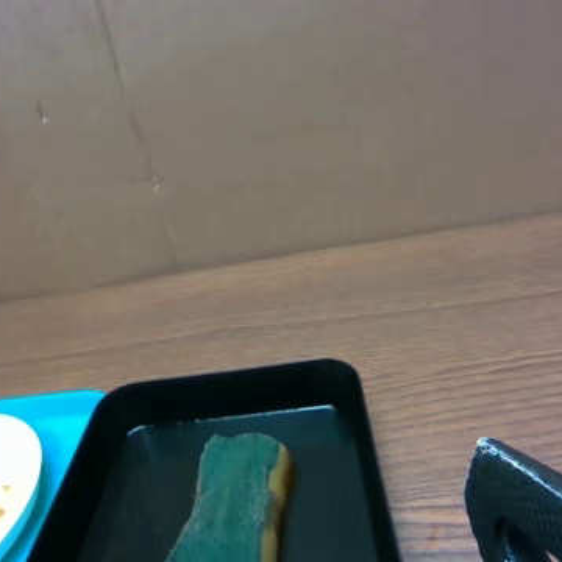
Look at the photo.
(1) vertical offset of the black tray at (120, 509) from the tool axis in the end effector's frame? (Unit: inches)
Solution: 7.7 in down
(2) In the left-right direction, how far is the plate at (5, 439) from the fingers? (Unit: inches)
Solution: 6.6 in left
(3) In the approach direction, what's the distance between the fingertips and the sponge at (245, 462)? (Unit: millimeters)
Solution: roughly 156 mm
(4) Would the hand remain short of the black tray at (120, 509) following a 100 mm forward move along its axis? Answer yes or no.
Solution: yes
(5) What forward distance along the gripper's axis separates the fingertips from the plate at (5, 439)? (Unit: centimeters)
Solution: roughly 22.9 cm
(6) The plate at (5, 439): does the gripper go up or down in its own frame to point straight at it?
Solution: down
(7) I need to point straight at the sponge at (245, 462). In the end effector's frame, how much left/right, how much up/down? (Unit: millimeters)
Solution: 13 mm right, 153 mm down
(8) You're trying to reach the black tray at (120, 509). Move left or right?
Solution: left
